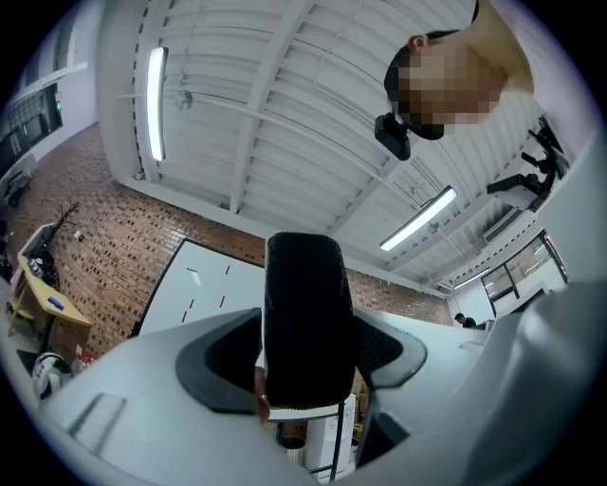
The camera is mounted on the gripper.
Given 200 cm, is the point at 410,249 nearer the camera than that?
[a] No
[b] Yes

a

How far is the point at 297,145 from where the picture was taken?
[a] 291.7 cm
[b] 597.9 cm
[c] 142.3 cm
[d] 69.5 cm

c

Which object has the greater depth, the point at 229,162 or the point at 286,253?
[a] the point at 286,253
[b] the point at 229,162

b

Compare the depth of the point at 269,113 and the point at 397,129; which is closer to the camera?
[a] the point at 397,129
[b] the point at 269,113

a

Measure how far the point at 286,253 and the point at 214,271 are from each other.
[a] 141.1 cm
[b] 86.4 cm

b

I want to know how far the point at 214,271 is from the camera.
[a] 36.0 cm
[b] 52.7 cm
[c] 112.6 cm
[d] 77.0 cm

d

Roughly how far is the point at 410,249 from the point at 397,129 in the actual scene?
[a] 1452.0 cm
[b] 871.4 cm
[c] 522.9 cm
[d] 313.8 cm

d

